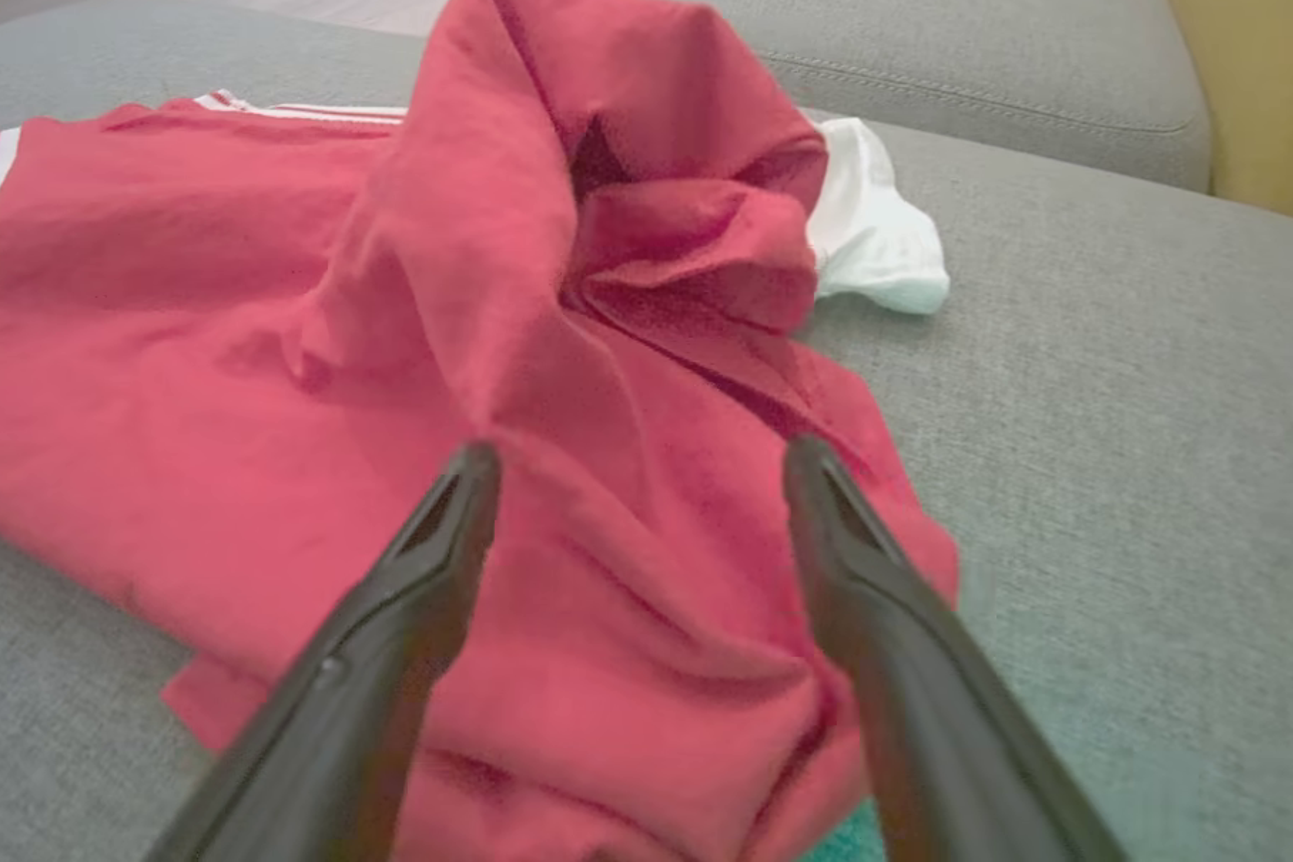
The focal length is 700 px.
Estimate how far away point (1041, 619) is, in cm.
14.0
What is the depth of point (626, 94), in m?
0.144
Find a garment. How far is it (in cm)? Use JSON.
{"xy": [178, 358], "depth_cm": 17.9}
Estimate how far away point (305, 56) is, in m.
0.351
